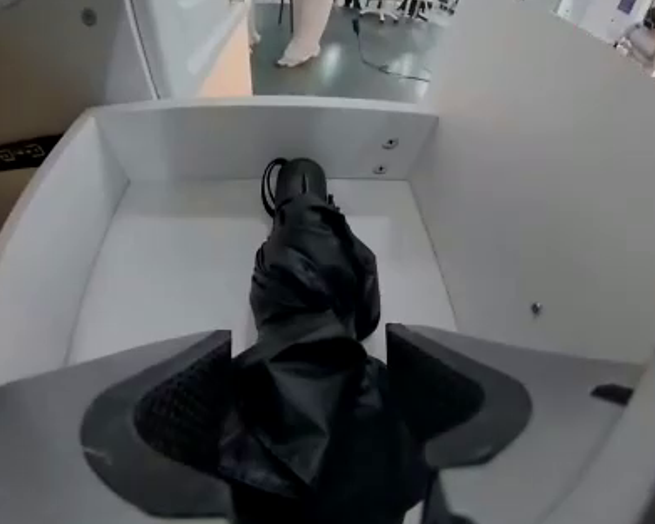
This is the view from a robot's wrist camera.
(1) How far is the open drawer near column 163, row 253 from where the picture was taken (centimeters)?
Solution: 18 centimeters
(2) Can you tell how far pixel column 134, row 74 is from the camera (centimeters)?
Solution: 13 centimeters
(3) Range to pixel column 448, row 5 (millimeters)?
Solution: 2646 millimeters
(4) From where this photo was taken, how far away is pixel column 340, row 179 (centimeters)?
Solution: 23 centimeters
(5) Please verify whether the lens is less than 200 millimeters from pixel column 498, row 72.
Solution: yes
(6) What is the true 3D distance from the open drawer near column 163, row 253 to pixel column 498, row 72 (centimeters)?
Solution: 27 centimeters
